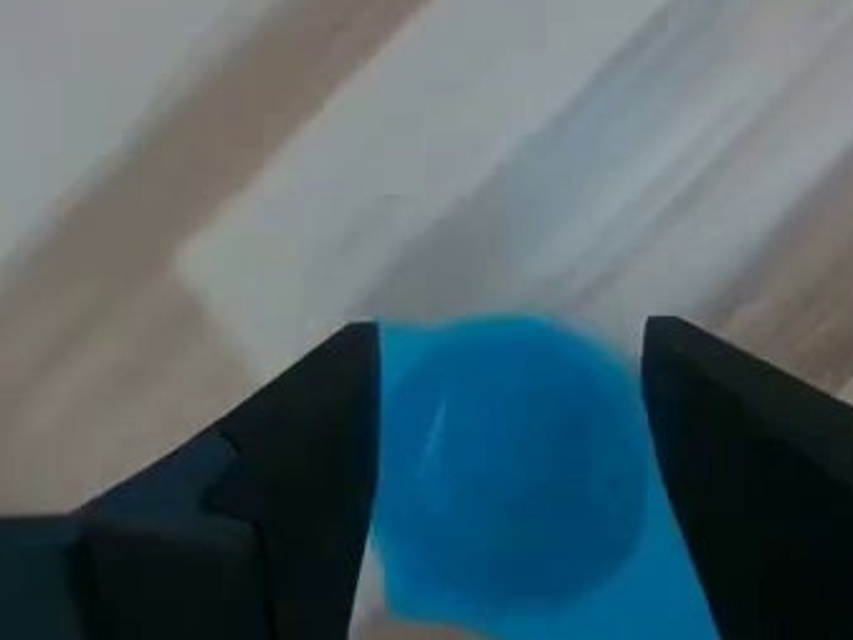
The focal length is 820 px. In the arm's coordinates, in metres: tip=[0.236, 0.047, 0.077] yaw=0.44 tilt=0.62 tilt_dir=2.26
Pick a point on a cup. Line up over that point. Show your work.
Cup: at (499, 446)
Going straight down, the gripper lands at: (551, 388)
Error right in the picture ≈ -0.014 m
Error up in the picture ≈ -0.016 m
Picture right, in the arm's axes = (cos(yaw), sin(yaw)) = (cos(0.44), sin(0.44)) = (0.905, 0.426)
Picture up, in the arm's axes = (-sin(yaw), cos(yaw)) = (-0.426, 0.905)
Move = error right · picture right + error up · picture up = -0.014 · (0.905, 0.426) + (-0.016) · (-0.426, 0.905) = (-0.006, -0.020) m
New position = tip + move = (0.236, 0.047) + (-0.006, -0.020) = (0.230, 0.027) m
Distance to move = √((-0.006)² + (-0.020)²) = 0.021 m
Already lined up (within 0.02 m)? 0.021 ≥ 0.02, so no
